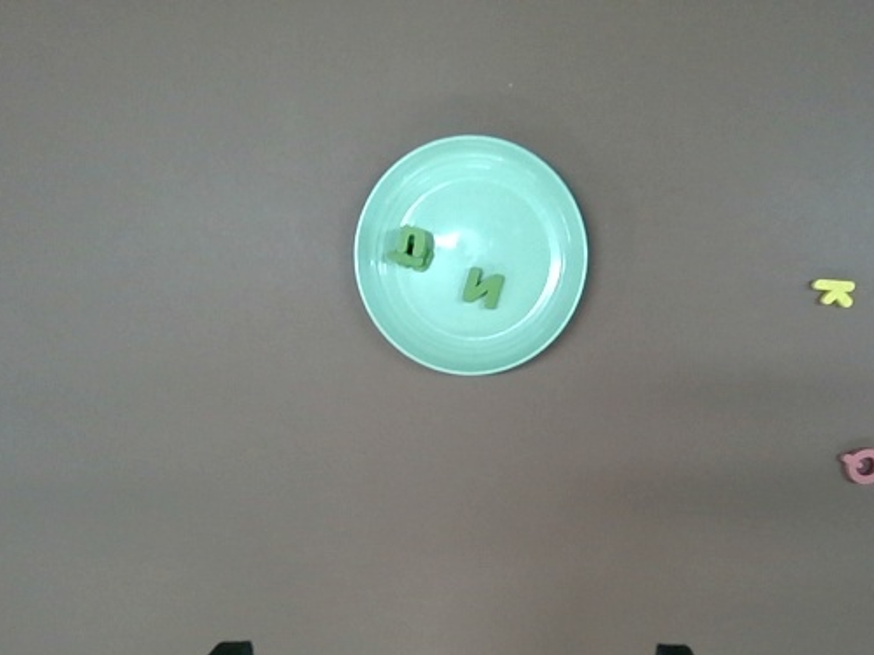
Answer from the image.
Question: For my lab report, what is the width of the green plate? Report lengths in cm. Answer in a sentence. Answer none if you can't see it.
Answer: Edge to edge, the green plate spans 20.0 cm.

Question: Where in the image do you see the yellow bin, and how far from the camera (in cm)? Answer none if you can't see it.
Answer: none

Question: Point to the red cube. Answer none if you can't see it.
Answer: none

